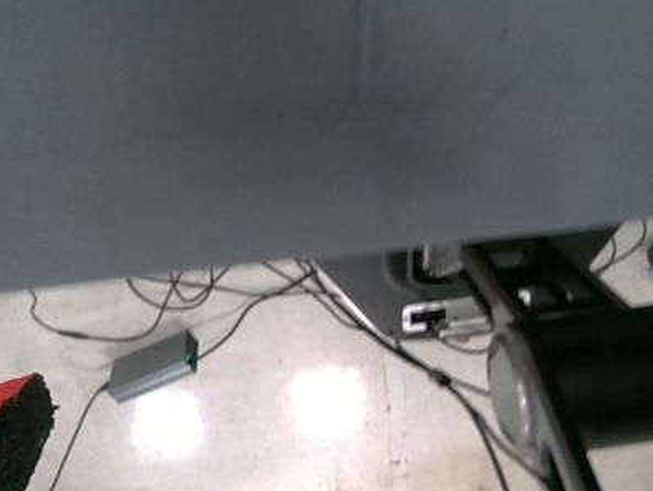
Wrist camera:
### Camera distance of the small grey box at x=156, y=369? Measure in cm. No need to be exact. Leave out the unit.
136

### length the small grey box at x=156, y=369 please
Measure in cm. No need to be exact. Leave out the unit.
22

